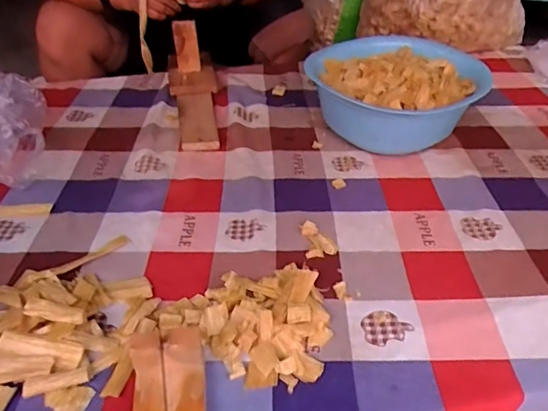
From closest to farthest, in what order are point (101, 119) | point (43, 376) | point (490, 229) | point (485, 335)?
point (43, 376)
point (485, 335)
point (490, 229)
point (101, 119)

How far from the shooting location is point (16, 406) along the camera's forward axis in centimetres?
40.9

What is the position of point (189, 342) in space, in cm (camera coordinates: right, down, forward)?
(-7.4, 12.1, 39.8)

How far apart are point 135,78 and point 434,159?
2.040ft

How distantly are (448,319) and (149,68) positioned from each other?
825mm

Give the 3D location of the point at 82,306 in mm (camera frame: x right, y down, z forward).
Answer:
(-199, 106, 470)

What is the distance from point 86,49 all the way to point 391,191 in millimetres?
807

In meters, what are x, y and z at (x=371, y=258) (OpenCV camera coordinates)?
(0.119, 0.065, 0.550)

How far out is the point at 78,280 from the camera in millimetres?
512

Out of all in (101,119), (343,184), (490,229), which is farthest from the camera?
(101,119)

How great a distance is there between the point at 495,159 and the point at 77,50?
912 millimetres

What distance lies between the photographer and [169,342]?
396mm

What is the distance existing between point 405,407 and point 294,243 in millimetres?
226

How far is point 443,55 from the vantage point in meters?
0.780

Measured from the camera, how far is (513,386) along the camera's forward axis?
425 mm

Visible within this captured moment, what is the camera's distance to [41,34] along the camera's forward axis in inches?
39.38

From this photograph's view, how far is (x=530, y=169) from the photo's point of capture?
2.246 feet

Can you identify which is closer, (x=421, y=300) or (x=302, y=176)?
(x=421, y=300)

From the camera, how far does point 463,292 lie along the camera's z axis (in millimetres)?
507

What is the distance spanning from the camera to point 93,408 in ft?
1.347

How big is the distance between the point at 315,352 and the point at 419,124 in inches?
15.04

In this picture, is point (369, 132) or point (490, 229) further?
point (369, 132)

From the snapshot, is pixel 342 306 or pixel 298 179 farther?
pixel 298 179
